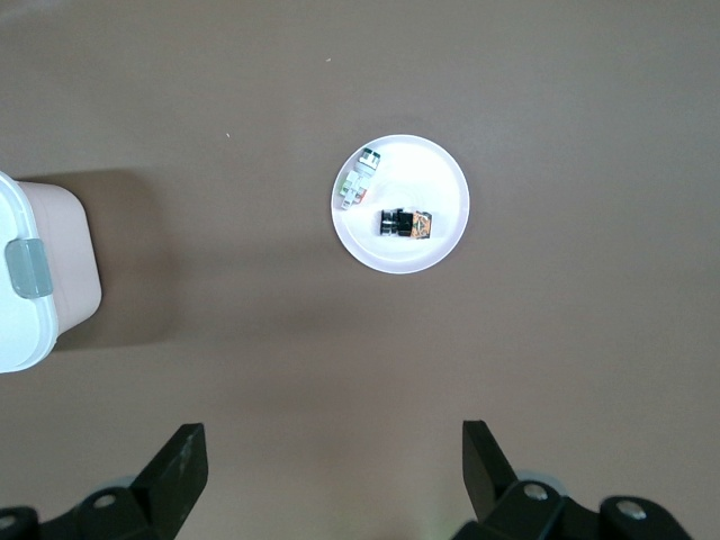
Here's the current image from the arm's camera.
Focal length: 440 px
In this picture, how far from the camera is the point at (93, 321)?
A. 0.387 m
B. 0.651 m
B
What distance is there between the point at (186, 240) and the point at (293, 141)?
A. 0.374 m
B. 0.065 m
C. 0.116 m
D. 0.209 m
D
what is distance of the point at (108, 359) to the camera
A. 0.661 m
B. 0.934 m
A
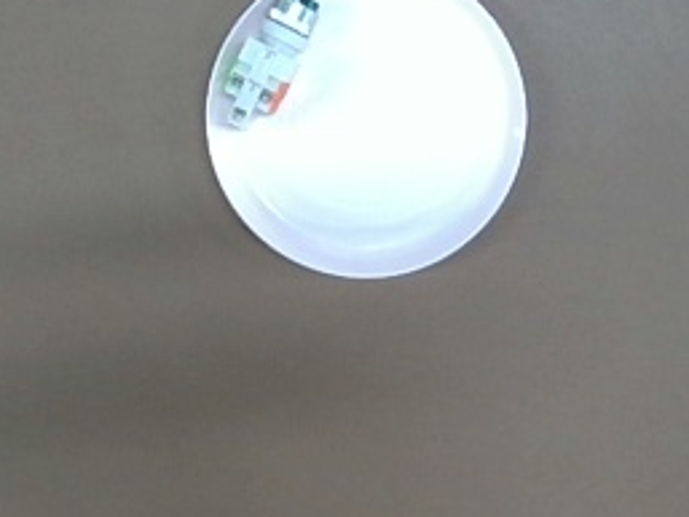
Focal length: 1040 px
In this picture, how far from the camera is the point at (435, 483)?
A. 0.649 m
B. 1.179 m
C. 2.144 m
A
What distance is there between the point at (261, 129) and the point at (617, 105)?
A. 0.085 m
B. 0.210 m
C. 0.134 m
B
what is distance of the point at (341, 6) to the camera
A. 0.362 m
B. 0.596 m
B
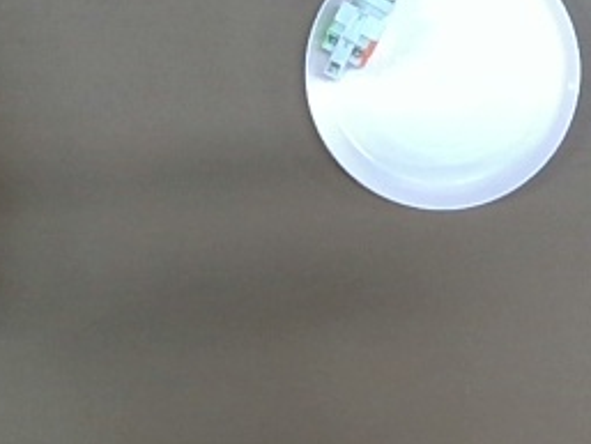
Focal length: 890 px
In this picture, how far from the camera is the point at (242, 415)?
A. 0.677 m
B. 0.348 m
A
What distance is there between the point at (26, 56) and the point at (346, 258)?
A. 0.790 m
B. 0.460 m
C. 1.357 m
D. 0.268 m
D
what is distance of the point at (26, 56) to the camera
A. 0.652 m
B. 0.147 m
C. 0.241 m
D. 0.396 m
A
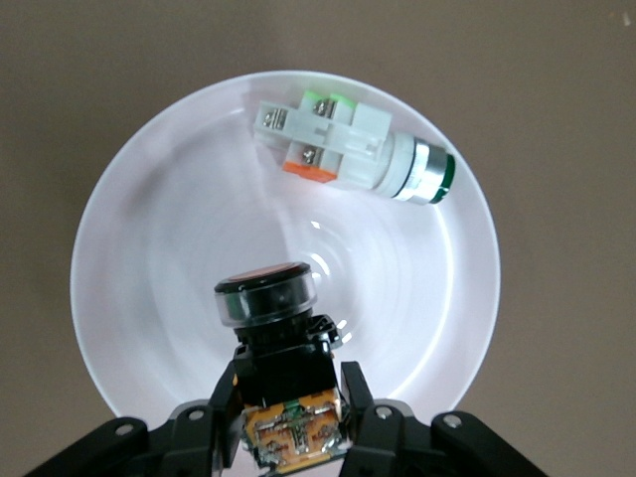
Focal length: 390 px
In this picture, how far from the camera is the point at (73, 155)?
A. 0.327 m
B. 0.164 m
B
What distance is there between the point at (73, 155) and the point at (224, 183)?
A. 0.222 m
B. 0.120 m
C. 0.065 m
C
what is distance of the point at (580, 15) to the camera
A. 0.268 m
B. 0.190 m
C. 0.379 m
B
